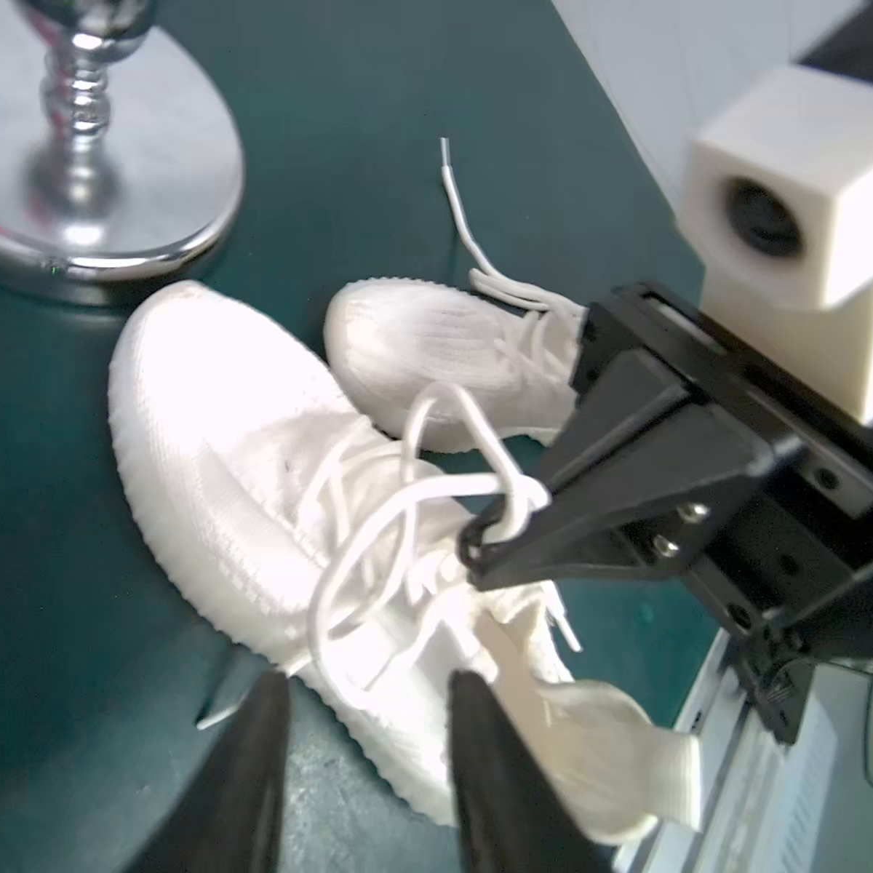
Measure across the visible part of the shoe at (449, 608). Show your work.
Actual size ~ 22.5 cm
Opposite edges: (131, 317), (679, 819)
Size in pixels = sqrt((679 - 131)**2 + (819 - 317)**2) = 743 px
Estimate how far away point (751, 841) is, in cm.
29.1
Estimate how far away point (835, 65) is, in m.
0.09
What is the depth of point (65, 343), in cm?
18.9
